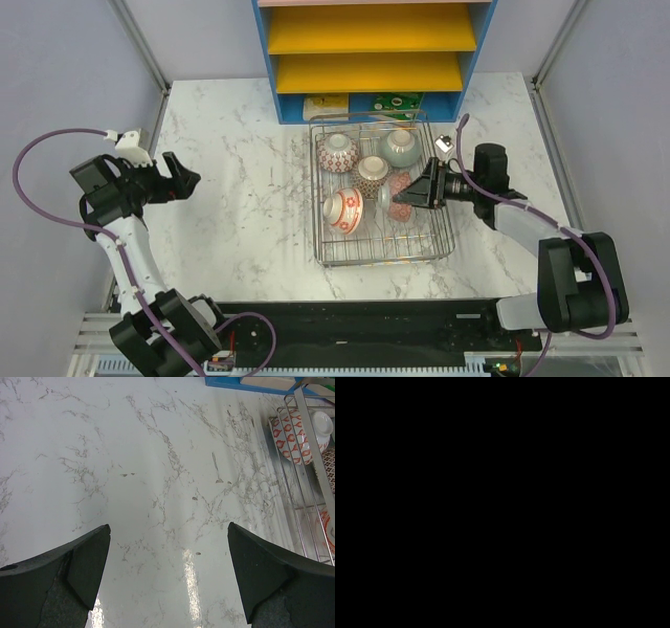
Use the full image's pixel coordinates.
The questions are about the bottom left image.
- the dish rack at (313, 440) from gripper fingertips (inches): 12
